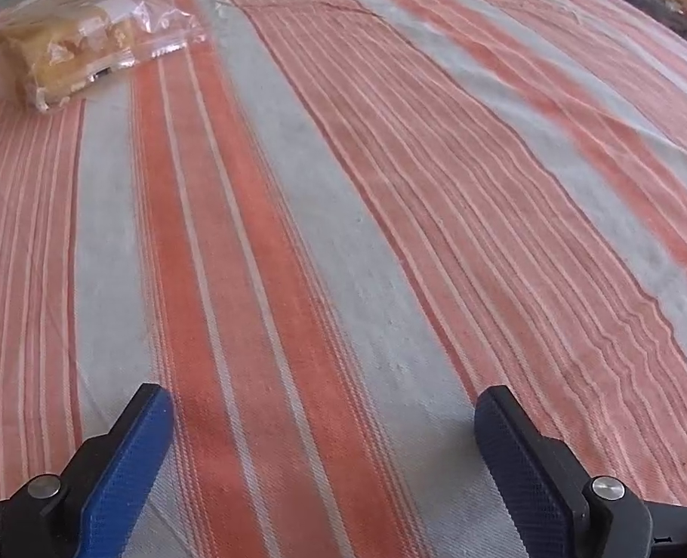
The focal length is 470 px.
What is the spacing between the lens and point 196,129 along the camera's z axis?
196 mm

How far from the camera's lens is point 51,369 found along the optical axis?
0.124 m

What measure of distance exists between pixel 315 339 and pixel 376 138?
9.9 cm

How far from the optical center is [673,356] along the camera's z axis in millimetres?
130

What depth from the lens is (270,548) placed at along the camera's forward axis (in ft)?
0.324

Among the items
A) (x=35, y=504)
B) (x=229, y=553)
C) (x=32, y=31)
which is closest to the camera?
(x=35, y=504)

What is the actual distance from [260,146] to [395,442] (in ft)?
0.430

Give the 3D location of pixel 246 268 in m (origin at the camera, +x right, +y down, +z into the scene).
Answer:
(-0.032, -0.003, 0.150)

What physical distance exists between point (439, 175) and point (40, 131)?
7.98 inches

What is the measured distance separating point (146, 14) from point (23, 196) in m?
0.119

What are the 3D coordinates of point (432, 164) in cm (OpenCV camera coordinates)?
(3.6, -4.6, 18.3)

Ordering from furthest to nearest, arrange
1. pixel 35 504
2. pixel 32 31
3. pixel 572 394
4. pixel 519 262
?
1. pixel 32 31
2. pixel 519 262
3. pixel 572 394
4. pixel 35 504

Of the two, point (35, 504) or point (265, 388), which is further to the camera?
point (265, 388)

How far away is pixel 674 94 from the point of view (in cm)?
24.7

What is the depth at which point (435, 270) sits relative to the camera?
15.1cm

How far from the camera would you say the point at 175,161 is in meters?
0.183

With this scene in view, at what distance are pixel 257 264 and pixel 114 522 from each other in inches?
3.78

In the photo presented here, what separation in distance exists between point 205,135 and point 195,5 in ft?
0.597

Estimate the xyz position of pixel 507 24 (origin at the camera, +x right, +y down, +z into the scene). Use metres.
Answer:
(0.121, -0.182, 0.286)

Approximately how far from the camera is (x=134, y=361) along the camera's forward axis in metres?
0.128

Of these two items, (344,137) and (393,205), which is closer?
(393,205)

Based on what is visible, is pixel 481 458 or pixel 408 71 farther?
pixel 408 71

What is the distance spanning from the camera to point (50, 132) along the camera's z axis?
0.654 ft
